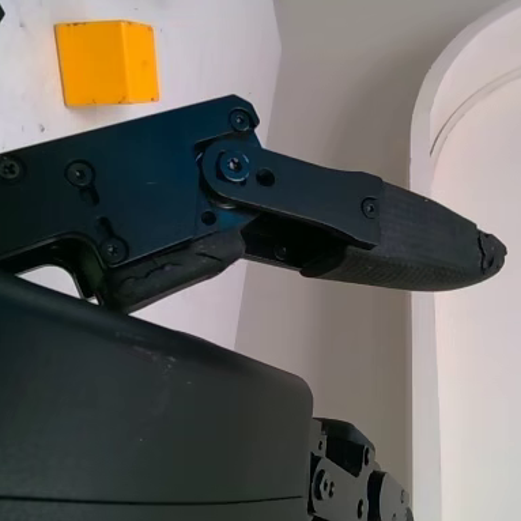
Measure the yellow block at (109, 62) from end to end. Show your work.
Actual span ≈ 5.8 cm
Edges: (61, 65), (156, 60)
Span in the image = √((156 − 61)² + (65 − 60)²) = 95 px
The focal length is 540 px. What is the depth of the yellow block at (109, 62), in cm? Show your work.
Depth = focal length × actual span ÷ span in the image = 540 × 5.8 ÷ 95 = 33.0 cm
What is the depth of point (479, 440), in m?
0.561
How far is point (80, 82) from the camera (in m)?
0.315
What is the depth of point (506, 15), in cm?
69.6
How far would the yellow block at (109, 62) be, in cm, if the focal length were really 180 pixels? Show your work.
Depth = focal length × actual span ÷ span in the image = 180 × 5.8 ÷ 95 = 11.0 cm
